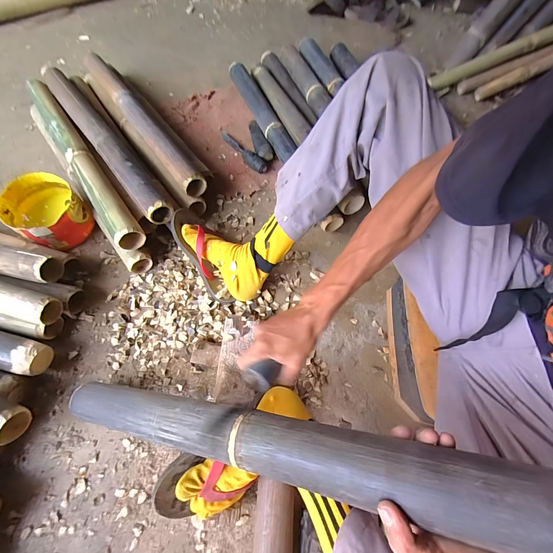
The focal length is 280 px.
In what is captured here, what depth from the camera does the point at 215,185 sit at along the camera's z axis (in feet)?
2.386

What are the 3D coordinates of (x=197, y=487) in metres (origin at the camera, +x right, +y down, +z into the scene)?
(-0.106, 0.283, 0.381)

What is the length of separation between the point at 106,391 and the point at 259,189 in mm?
564

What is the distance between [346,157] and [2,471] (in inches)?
29.38

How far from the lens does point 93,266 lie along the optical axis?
0.643 metres

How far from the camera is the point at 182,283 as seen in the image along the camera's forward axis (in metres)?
0.629

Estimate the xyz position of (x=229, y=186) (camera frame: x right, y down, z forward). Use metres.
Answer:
(-0.127, -0.241, 0.761)

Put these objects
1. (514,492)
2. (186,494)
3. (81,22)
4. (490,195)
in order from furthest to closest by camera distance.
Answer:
(81,22) > (186,494) > (490,195) > (514,492)

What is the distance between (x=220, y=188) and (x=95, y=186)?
28.1 centimetres

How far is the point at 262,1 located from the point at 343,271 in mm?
1860

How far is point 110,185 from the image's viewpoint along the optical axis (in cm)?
63.6

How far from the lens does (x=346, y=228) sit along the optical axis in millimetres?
696

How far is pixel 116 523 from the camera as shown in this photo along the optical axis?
1.453ft

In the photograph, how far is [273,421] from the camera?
30.8cm

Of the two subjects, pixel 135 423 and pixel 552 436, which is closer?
pixel 552 436

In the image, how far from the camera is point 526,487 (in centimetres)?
19.9

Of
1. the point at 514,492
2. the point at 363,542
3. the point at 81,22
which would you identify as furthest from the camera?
the point at 81,22

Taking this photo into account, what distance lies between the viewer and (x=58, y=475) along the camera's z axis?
1.524 feet

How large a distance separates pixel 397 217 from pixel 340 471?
0.898 feet

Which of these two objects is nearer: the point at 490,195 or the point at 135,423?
the point at 490,195

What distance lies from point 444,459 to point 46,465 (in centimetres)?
59.4

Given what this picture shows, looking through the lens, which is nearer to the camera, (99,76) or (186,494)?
(186,494)

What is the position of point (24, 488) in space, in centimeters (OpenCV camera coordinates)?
(-40.4, 34.0, 45.5)
